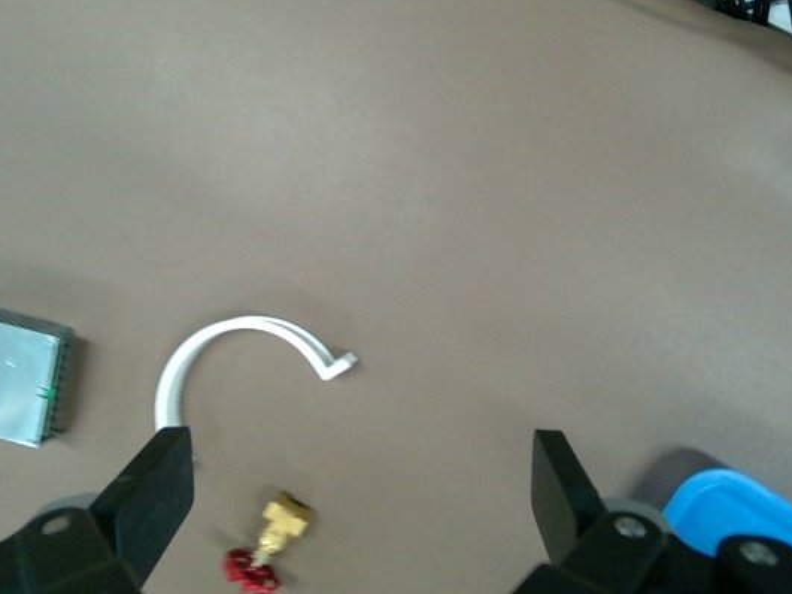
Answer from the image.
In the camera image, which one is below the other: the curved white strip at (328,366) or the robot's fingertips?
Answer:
the robot's fingertips
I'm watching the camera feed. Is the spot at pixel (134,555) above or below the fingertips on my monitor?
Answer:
below
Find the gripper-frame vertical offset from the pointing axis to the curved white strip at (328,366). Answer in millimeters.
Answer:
down: 68 mm
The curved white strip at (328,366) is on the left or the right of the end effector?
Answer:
left
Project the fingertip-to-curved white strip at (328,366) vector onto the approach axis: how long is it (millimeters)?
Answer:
310 mm
